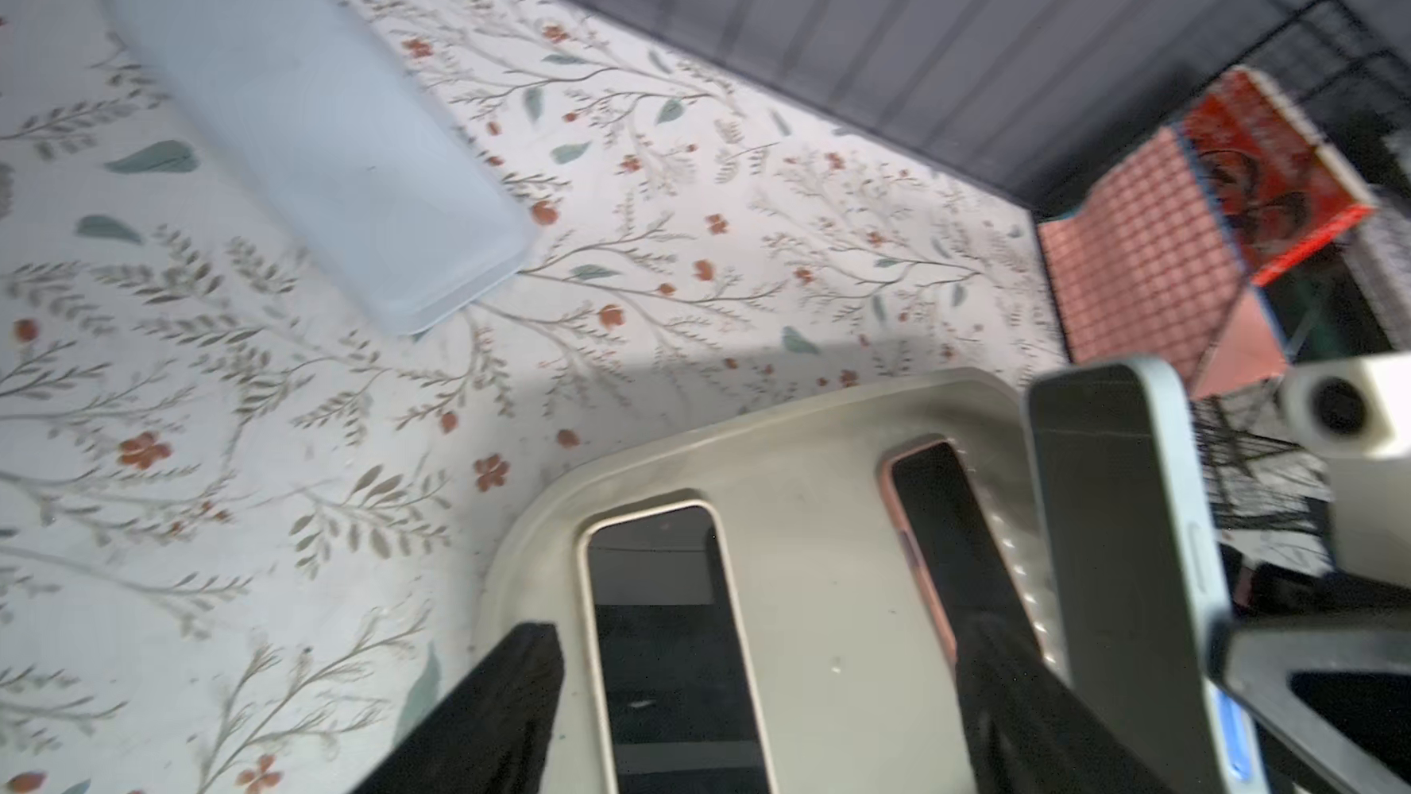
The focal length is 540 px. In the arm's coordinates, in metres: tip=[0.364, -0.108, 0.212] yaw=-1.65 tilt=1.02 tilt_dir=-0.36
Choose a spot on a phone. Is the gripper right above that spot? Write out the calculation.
Phone: at (955, 560)
Spot straight below the gripper: (586, 651)
Error right in the picture ≈ 0.230 m
Error up in the picture ≈ 0.047 m
Picture right, in the arm's axes = (cos(yaw), sin(yaw)) = (cos(-1.65), sin(-1.65)) = (-0.079, -0.997)
Picture up, in the arm's axes = (-sin(yaw), cos(yaw)) = (0.997, -0.079)
Move = error right × picture right + error up × picture up = 0.230 × (-0.079, -0.997) + 0.047 × (0.997, -0.079) = (0.029, -0.233) m
Goal = tip + move = (0.364, -0.108) + (0.029, -0.233) = (0.393, -0.341) m
Distance to move = √(0.029² + (-0.233)²) = 0.235 m
Lined up (within 0.02 m)? 0.235 ≥ 0.02, so no
